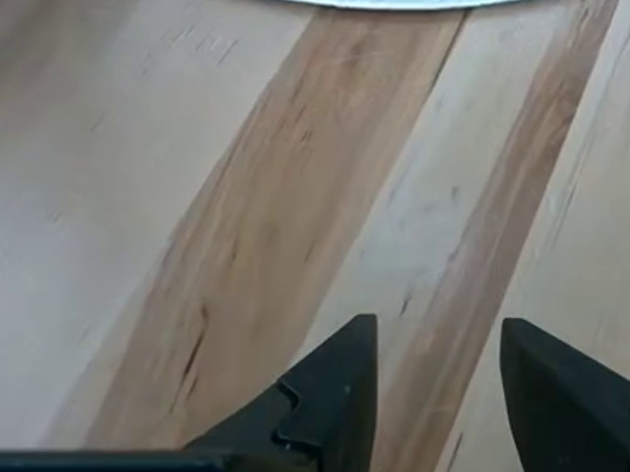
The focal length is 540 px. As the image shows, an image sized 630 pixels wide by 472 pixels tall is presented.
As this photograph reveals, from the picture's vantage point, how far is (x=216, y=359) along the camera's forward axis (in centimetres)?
14.2

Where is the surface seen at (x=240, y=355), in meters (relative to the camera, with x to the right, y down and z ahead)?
(-0.018, 0.031, 0.142)

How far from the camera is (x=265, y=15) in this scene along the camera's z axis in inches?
6.86

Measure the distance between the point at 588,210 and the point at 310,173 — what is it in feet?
0.273

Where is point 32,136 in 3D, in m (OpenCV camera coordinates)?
(-0.076, -0.027, 0.162)

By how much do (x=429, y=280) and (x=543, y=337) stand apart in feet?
0.188

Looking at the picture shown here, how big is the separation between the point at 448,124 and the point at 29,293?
0.401ft

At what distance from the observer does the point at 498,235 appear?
15.0 centimetres

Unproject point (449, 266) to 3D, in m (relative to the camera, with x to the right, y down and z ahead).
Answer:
(0.038, 0.009, 0.148)

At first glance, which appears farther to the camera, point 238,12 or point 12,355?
point 238,12

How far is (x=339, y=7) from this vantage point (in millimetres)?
174

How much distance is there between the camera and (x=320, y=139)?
0.527ft

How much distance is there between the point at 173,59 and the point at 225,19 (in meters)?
0.021

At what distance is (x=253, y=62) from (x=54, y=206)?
0.068 metres

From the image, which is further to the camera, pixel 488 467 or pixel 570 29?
pixel 570 29

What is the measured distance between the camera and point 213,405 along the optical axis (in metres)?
0.138

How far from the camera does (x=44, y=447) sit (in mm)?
136

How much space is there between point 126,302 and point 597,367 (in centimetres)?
11.4

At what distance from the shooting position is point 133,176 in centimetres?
15.8

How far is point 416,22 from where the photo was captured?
174 millimetres

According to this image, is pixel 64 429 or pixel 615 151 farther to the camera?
pixel 615 151
